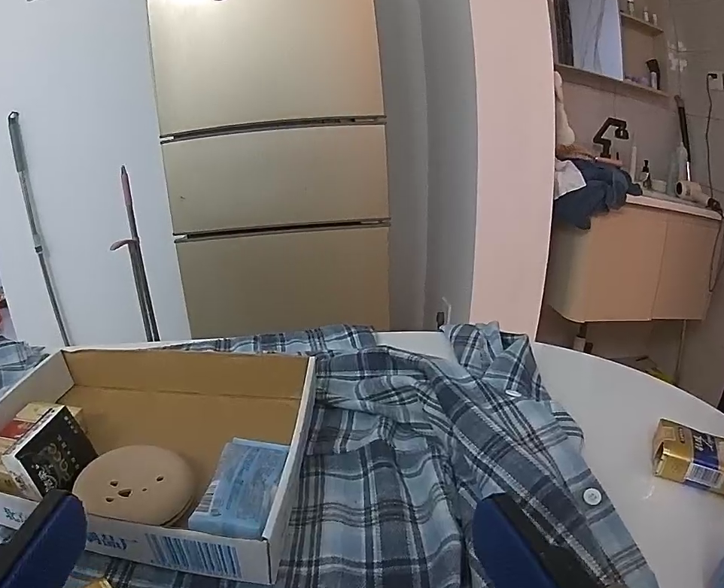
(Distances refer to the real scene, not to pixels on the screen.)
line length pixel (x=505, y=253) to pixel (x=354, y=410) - 3 feet
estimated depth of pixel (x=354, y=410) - 1 foot
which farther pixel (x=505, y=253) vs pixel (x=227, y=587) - Pixel (x=505, y=253)
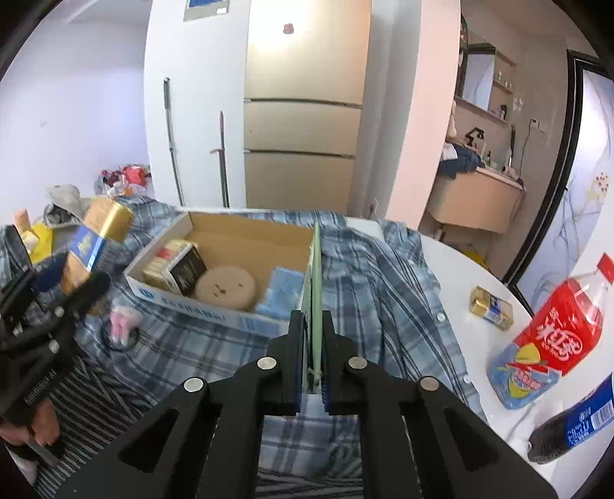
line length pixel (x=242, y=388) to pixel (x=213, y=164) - 6 feet
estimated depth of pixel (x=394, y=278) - 1 foot
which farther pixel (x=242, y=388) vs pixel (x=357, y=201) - Pixel (x=357, y=201)
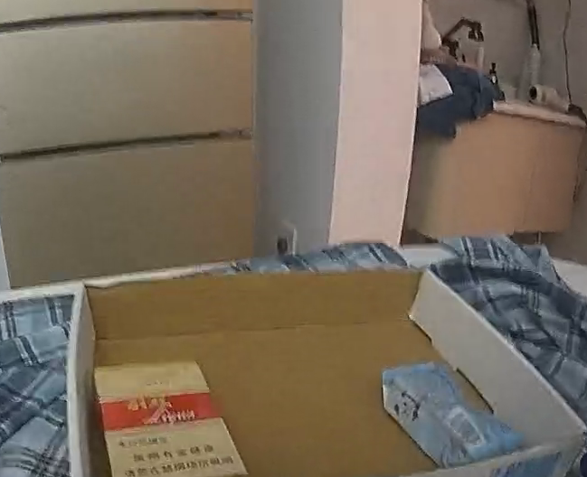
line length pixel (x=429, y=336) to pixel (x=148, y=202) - 3 feet
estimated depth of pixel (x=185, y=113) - 3 feet
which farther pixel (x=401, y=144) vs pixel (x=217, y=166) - Pixel (x=401, y=144)
